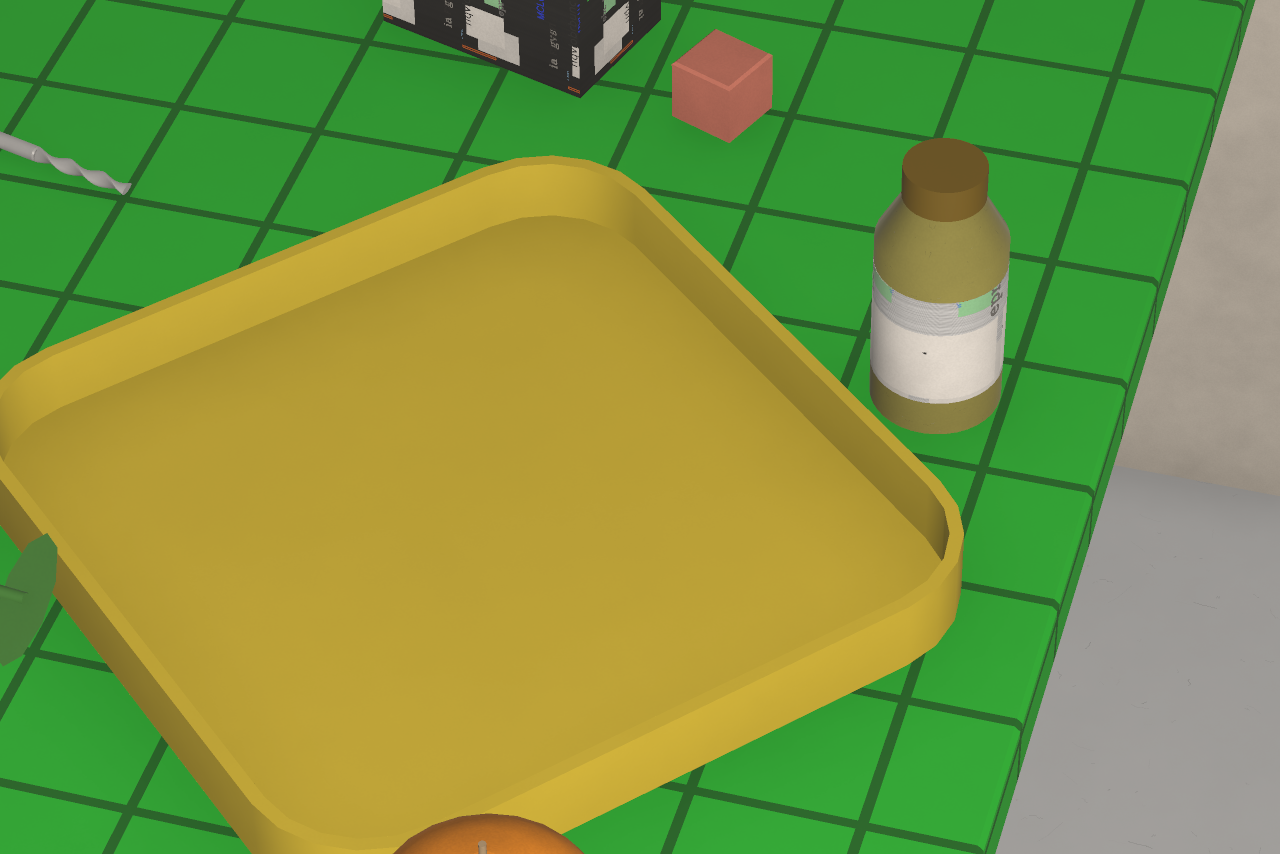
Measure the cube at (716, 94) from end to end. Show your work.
Actual span ~ 3.7 cm
Endpoints: (701, 129), (742, 41)
Span in the image = sqrt((742 - 701)**2 + (129 - 41)**2) = 97 px
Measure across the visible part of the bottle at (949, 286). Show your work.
Actual span ~ 4.7 cm
Endpoints: (872, 282), (1007, 289)
Span in the image = sqrt((1007 - 872)**2 + (289 - 282)**2) = 135 px
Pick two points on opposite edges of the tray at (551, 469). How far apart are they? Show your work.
Actual span ~ 27.3 cm
Endpoints: (120, 681), (803, 347)
Span in the image = sqrt((803 - 120)**2 + (681 - 347)**2) = 760 px
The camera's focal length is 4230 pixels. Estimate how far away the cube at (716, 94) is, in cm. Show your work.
Distance from the camera = focal length * actual span / span in the image = 4230 * 3.7 / 97 = 161.4 cm
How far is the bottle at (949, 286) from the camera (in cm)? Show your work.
Distance from the camera = focal length * actual span / span in the image = 4230 * 4.7 / 135 = 147.3 cm
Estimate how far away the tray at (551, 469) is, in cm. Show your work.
Distance from the camera = focal length * actual span / span in the image = 4230 * 27.3 / 760 = 151.9 cm
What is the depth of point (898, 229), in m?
1.471
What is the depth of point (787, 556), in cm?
146.8
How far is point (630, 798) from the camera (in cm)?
139.0
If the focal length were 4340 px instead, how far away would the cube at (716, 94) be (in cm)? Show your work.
Distance from the camera = focal length * actual span / span in the image = 4340 * 3.7 / 97 = 165.5 cm
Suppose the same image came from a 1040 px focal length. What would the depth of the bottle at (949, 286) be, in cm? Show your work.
Distance from the camera = focal length * actual span / span in the image = 1040 * 4.7 / 135 = 36.2 cm
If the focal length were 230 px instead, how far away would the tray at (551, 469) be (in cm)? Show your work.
Distance from the camera = focal length * actual span / span in the image = 230 * 27.3 / 760 = 8.3 cm
